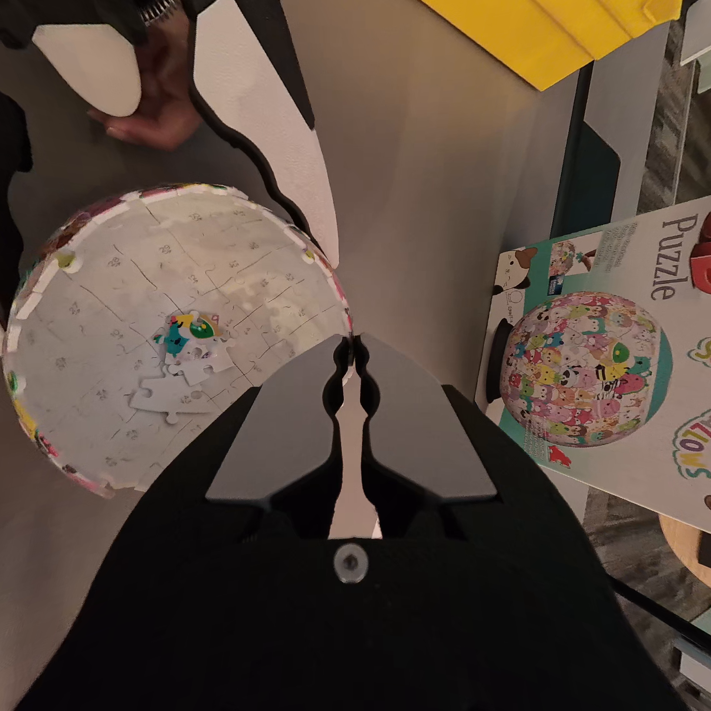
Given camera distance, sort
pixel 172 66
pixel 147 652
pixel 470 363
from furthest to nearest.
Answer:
1. pixel 470 363
2. pixel 172 66
3. pixel 147 652

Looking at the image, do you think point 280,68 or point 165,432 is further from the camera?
point 165,432

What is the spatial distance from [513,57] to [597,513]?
242.8 cm

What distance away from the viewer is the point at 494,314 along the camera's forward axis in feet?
0.98

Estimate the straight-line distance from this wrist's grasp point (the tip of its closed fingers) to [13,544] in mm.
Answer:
209

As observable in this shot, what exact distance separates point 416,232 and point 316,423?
228 millimetres

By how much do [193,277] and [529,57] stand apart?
14.42 inches

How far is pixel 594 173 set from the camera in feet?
1.22

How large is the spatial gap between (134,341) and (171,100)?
4.35 inches

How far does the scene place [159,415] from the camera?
0.14 meters

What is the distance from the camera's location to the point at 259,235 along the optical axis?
114 millimetres

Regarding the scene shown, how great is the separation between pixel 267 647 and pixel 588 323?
0.27m

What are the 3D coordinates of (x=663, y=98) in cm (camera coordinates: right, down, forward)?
(202.8, -169.2, 196.3)

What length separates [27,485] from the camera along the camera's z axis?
0.521 ft

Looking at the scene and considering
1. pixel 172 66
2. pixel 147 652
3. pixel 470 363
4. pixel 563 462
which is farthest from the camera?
pixel 470 363

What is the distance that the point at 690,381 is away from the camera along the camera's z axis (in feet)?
0.56

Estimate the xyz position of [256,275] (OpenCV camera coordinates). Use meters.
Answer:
(-0.046, -0.037, 0.138)

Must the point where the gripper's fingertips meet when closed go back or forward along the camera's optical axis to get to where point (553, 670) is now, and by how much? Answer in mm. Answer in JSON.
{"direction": "back", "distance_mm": 106}

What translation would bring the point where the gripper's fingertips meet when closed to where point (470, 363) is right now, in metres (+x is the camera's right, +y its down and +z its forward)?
(0.116, 0.015, 0.155)

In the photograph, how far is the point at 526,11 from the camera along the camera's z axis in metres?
0.24

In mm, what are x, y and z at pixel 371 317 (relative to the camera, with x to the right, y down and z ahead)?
(14, -31, 246)

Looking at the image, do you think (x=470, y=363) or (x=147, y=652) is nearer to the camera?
(x=147, y=652)

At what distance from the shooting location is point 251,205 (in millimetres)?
101

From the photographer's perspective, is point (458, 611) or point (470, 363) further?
point (470, 363)

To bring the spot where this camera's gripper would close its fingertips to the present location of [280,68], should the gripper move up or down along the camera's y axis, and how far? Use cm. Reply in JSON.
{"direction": "up", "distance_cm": 9.2}

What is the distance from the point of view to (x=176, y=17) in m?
0.11

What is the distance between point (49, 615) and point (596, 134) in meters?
0.66
